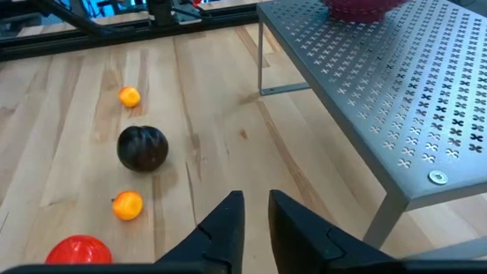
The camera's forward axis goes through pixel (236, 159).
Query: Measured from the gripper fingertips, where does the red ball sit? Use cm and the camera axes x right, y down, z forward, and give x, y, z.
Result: (-14.4, 6.2, 13.8)
